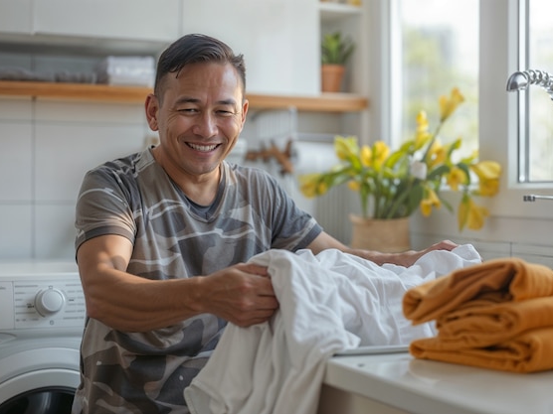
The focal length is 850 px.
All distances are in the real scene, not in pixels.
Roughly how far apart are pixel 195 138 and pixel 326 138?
4.49 ft

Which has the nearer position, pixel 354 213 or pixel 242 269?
pixel 242 269

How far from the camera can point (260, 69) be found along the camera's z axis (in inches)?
105

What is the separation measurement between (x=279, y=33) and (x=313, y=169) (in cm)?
45

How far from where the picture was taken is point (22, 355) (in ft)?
6.87

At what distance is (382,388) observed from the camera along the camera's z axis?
37.5 inches

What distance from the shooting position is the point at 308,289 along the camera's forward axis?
113 centimetres

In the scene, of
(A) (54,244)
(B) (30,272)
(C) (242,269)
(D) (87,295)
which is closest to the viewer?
(C) (242,269)

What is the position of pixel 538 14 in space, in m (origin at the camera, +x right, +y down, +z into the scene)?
(0.67, -0.50, 2.17)

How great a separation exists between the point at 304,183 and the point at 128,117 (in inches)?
23.9

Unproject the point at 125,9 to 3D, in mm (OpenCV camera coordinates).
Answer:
(-445, -585, 2501)

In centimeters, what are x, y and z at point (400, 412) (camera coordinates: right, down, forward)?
(14, 24, 98)

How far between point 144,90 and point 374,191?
2.46ft

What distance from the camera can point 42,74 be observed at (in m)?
2.48

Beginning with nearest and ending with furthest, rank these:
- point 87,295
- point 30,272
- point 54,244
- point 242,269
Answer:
point 242,269
point 87,295
point 30,272
point 54,244

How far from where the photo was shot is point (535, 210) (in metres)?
2.12

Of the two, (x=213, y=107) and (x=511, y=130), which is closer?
(x=213, y=107)

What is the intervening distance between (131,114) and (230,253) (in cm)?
116

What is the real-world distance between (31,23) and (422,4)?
1.21m

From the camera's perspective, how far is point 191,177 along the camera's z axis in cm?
171

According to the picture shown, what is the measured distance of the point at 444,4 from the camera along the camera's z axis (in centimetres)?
260

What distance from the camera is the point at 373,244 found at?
8.15 ft

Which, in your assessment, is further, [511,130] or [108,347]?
[511,130]
